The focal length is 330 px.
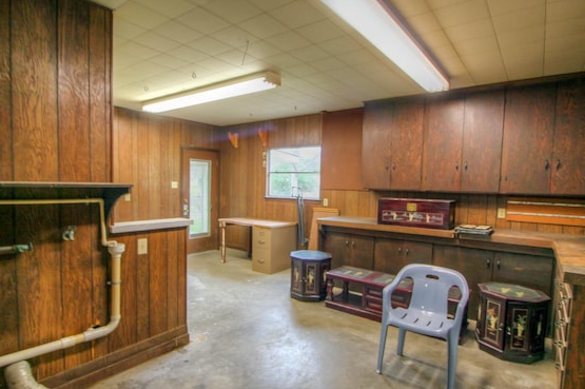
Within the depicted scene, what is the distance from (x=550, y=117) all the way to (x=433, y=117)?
114 centimetres

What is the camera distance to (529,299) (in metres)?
2.78

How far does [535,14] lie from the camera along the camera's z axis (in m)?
2.35

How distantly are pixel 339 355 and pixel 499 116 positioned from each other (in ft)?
10.2

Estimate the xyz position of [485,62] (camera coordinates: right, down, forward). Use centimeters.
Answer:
(182, -124, 320)

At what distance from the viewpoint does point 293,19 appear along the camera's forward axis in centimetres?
241

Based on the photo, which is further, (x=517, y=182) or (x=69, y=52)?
(x=517, y=182)

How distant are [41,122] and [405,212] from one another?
3.56m

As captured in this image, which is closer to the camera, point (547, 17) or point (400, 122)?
point (547, 17)

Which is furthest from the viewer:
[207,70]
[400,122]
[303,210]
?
[303,210]

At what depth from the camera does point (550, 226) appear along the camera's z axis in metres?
3.65

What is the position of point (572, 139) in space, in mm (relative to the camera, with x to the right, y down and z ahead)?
(2816, -546, 3410)

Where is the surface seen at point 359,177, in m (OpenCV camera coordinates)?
(1.02, -0.25, 5.04)

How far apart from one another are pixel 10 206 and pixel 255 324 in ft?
7.55

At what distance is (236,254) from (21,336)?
4.60 meters

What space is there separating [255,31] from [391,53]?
111 cm

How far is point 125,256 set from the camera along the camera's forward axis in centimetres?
244

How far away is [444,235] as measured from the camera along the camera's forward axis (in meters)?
3.64

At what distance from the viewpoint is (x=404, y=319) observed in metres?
2.50

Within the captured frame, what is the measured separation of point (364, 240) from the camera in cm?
429

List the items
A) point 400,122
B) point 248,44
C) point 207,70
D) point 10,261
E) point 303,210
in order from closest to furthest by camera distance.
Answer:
point 10,261 < point 248,44 < point 207,70 < point 400,122 < point 303,210

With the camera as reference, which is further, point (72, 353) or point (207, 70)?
point (207, 70)

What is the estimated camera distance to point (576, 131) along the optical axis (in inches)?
134
